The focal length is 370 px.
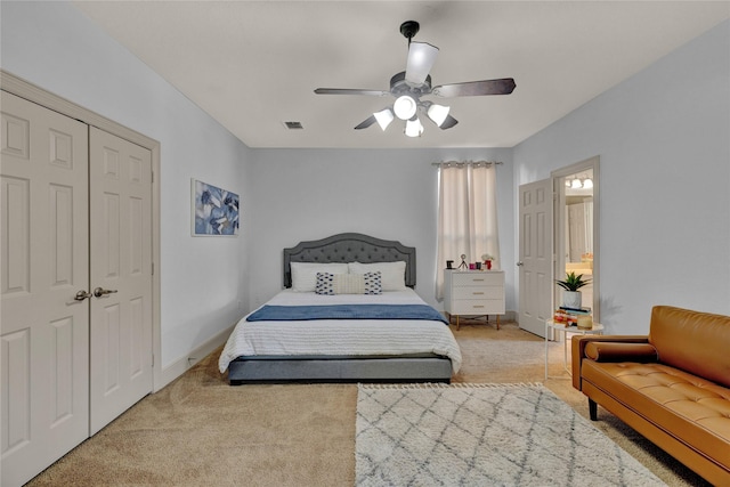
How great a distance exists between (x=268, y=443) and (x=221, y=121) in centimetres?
347

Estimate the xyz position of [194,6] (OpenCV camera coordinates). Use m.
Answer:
(-0.99, -1.38, 2.14)

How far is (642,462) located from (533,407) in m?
0.73

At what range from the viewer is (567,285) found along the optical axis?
3.52 metres

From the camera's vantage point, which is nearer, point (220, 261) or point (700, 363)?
point (700, 363)

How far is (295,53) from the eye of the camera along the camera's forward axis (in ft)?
8.76

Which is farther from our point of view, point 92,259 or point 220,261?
point 220,261

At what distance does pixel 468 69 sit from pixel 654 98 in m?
1.48

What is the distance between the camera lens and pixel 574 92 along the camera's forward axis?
348cm

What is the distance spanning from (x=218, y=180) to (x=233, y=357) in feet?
7.18

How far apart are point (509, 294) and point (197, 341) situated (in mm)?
4298

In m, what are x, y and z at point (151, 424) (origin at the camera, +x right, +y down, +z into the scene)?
(-1.44, 1.22, 2.48)

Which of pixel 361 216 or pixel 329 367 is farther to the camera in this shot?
pixel 361 216

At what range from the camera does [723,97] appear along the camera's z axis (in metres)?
2.37

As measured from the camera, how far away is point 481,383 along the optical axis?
317 cm

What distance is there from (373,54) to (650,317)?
9.26ft

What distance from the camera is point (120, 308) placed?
2559 mm

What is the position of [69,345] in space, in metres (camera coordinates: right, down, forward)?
(-1.71, 0.59, 2.13)

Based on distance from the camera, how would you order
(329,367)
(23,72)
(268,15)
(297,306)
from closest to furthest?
1. (23,72)
2. (268,15)
3. (329,367)
4. (297,306)

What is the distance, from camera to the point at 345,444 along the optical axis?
2238mm

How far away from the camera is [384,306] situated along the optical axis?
3.68 meters

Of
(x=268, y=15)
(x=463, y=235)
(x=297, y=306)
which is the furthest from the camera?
(x=463, y=235)

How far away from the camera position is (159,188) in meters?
3.01
